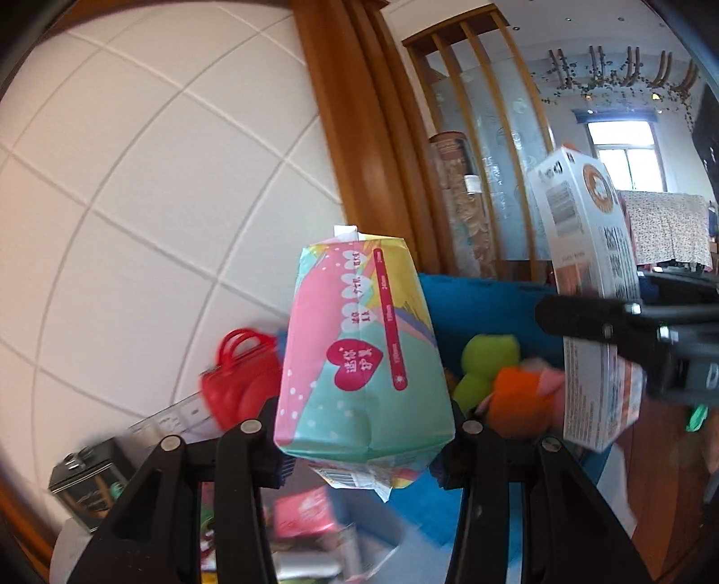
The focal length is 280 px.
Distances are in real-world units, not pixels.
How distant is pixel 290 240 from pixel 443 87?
1.36 m

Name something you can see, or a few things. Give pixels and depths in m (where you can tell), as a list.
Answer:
- bright window (627, 157)
- slatted wooden screen (485, 135): 1.194 m
- white tiled wall (135, 180): 0.469 m
- red toy handbag (241, 378): 0.571 m
- pastel soft pack (360, 355)

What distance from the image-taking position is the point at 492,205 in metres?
1.33

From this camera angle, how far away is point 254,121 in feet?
2.18

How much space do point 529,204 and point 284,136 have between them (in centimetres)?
122.2

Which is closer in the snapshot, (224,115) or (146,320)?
(146,320)

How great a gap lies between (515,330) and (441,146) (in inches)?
40.26

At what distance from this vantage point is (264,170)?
2.340 feet

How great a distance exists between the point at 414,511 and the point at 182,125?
960 mm

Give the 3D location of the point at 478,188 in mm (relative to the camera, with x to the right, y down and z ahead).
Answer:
(593, -563, 1180)

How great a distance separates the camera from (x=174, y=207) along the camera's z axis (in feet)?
1.82

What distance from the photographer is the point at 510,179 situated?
47.85 inches

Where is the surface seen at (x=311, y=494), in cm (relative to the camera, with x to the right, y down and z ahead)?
(-7.9, 32.7, 38.5)

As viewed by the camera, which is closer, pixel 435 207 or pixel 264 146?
pixel 264 146

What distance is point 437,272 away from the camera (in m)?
1.05

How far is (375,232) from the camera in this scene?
0.87 m

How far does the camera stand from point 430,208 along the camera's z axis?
102.8cm
